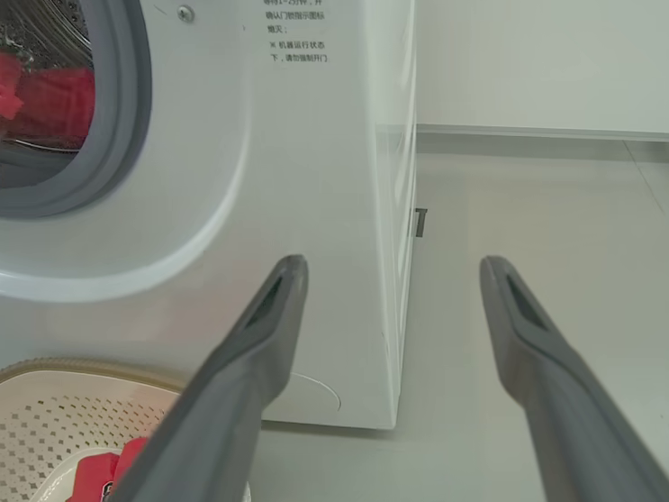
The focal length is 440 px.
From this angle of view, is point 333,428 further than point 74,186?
Yes

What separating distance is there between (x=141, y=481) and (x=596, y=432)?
62 millimetres

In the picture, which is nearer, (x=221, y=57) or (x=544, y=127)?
(x=221, y=57)

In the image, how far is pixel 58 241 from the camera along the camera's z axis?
14.32 inches

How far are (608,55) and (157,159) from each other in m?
0.755

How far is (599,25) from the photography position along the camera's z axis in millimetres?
664

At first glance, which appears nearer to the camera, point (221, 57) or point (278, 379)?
point (278, 379)

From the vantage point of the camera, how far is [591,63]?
709 millimetres

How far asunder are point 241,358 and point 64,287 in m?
0.377

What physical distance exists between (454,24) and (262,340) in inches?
30.97

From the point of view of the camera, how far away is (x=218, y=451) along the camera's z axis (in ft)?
0.203

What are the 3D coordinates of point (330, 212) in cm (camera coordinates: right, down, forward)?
(-0.2, -2.4, 27.2)

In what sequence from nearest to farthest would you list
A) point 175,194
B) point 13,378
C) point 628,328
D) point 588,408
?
point 588,408 → point 175,194 → point 13,378 → point 628,328

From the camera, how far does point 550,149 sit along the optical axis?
0.895m

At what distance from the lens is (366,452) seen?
0.476 metres

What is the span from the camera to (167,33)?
0.757 ft

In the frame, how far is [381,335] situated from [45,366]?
318 millimetres

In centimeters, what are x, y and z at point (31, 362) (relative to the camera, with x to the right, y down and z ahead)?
(-28.0, 10.3, 43.5)

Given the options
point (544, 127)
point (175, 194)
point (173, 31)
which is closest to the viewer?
point (173, 31)

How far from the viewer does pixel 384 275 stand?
0.307m

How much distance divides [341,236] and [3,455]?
402 millimetres

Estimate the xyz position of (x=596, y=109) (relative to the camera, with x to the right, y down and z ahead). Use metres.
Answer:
(0.482, -0.260, 0.764)

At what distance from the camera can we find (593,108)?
2.503 ft
